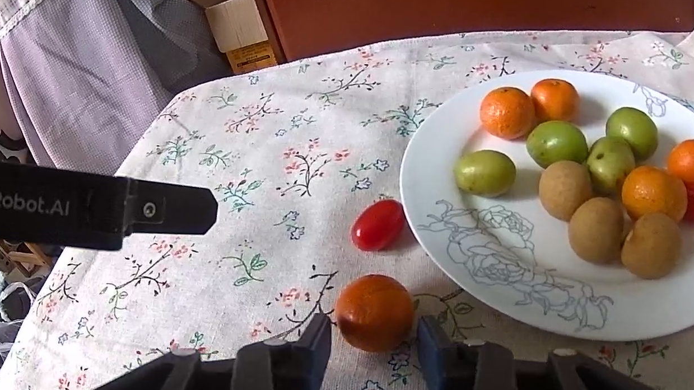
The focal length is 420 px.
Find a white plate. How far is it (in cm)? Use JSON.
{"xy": [503, 250], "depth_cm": 18.4}
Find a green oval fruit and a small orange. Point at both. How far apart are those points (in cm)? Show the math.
Green oval fruit: pixel (481, 172), depth ≈ 20.2 cm
Small orange: pixel (372, 310), depth ≈ 15.8 cm
Offset across the image ≈ 8.1 cm
Depth offset = 20.2 - 15.8 = 4.4 cm
Straight-line distance = sqrt(offset across the image^2 + depth offset^2) = sqrt(8.1^2 + 4.4^2) = 9.2 cm
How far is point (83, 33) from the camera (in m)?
0.417
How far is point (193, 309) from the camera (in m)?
0.210
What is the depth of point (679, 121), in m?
0.209
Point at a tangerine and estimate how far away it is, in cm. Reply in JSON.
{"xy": [650, 189], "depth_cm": 16.0}
